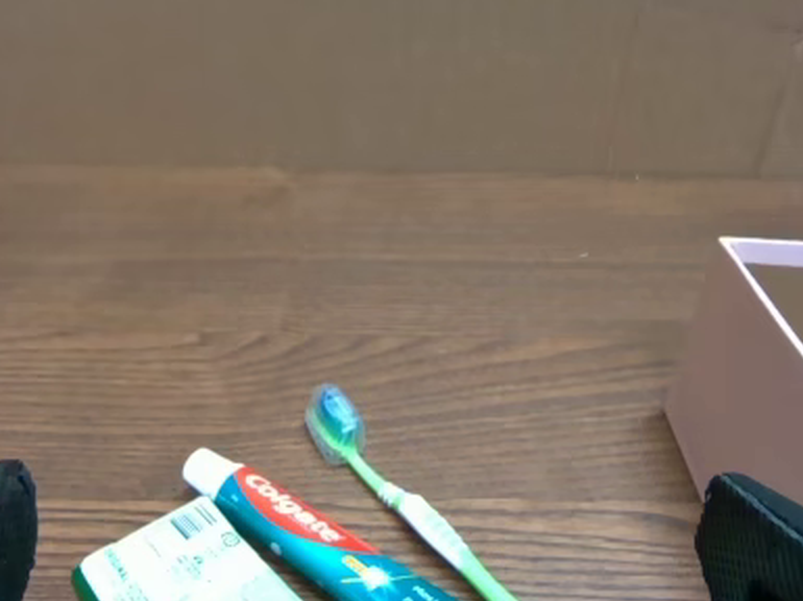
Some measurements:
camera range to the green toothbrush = 31.9 cm
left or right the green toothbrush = left
